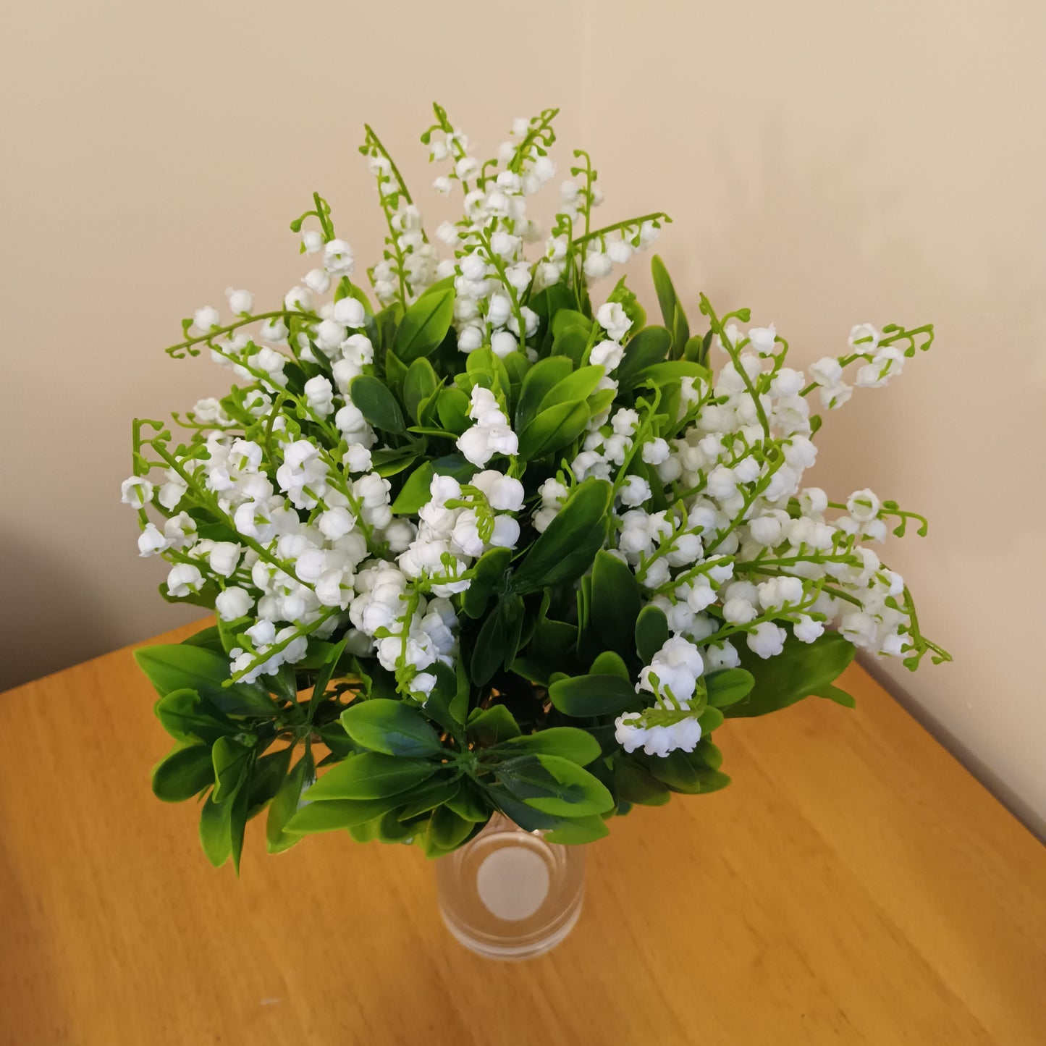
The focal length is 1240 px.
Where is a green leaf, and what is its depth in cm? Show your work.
Location: (202, 678)
Opposite edges: (135, 651), (275, 709)
Size in pixels = √((275 − 135)² + (709 − 651)²) = 152 px
Real size ≈ 5.9 cm
Depth = focal length × real size ÷ size in pixels = 1240 × 5.9 ÷ 152 = 48.1 cm
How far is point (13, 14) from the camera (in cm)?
67.9
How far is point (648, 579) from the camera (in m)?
0.469
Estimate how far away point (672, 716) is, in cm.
42.4
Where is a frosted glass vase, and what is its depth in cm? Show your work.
Location: (510, 891)
Opposite edges: (439, 895), (584, 887)
Size in pixels = √((584 − 439)² + (895 − 887)²) = 145 px
Real size ≈ 7.5 cm
Depth = focal length × real size ÷ size in pixels = 1240 × 7.5 ÷ 145 = 64.1 cm
